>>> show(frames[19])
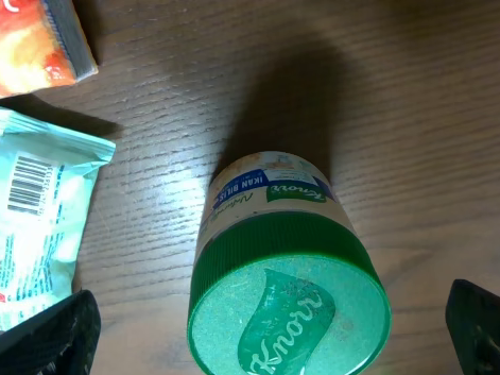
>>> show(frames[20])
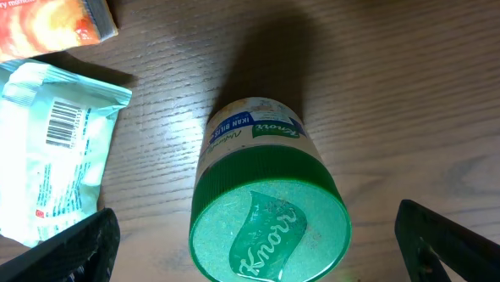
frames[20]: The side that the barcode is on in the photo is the left.
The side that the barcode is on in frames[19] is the left.
